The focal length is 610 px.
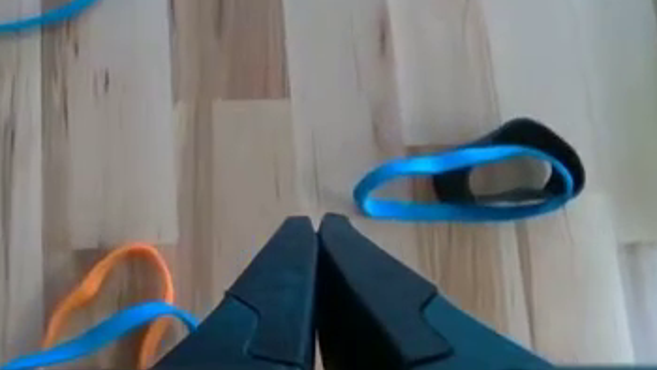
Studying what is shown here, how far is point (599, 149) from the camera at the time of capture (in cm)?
26.9

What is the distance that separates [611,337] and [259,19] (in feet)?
0.610

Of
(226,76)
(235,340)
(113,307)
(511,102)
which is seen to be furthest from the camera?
(511,102)

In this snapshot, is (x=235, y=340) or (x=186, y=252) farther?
(x=186, y=252)

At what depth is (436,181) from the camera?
0.235m

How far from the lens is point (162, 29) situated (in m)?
0.210

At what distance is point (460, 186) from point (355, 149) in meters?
0.040

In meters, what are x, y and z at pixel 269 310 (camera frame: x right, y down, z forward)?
(-0.007, 0.014, 0.069)

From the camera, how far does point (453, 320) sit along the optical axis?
0.232 ft

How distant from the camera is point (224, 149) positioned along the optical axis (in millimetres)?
213

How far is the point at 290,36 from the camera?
0.744 ft

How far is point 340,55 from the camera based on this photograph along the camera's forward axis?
23.3 centimetres

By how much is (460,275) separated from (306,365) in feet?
0.610

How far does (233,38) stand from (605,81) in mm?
164

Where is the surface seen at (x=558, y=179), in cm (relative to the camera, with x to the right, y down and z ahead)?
(8.3, -0.3, 23.4)

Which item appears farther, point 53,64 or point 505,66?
point 505,66

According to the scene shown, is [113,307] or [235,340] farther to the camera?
[113,307]

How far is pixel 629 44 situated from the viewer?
282 millimetres

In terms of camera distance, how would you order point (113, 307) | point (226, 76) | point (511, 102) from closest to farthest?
point (113, 307) → point (226, 76) → point (511, 102)

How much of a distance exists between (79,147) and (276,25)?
8.5cm

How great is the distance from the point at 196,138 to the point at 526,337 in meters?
0.146

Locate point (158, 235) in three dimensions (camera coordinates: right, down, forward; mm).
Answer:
(-57, 17, 202)

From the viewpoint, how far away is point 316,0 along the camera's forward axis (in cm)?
23.2
